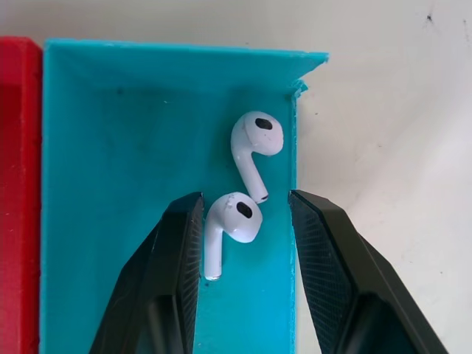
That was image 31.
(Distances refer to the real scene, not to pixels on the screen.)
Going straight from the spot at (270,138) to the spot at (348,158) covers 1.8 in.
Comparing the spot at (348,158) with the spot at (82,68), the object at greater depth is the spot at (348,158).
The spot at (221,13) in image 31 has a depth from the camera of 4.7 in.
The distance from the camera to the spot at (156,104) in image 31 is 4.5 in.
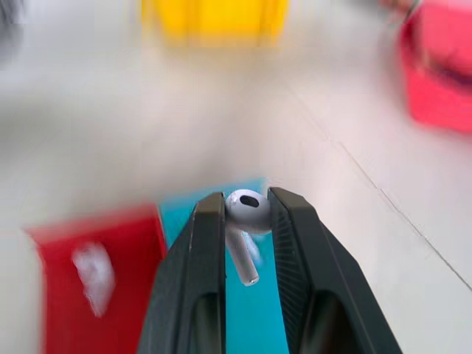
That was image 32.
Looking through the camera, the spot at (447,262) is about 9.3 in away.
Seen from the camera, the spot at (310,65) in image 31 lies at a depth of 3.4 in.
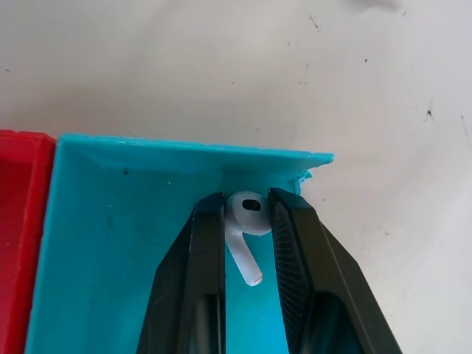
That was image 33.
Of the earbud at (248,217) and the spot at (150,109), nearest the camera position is the earbud at (248,217).
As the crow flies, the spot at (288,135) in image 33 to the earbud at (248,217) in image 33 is 1.9 in.
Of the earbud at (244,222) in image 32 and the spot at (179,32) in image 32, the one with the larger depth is the spot at (179,32) in image 32.
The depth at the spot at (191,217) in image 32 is 3.0 in.
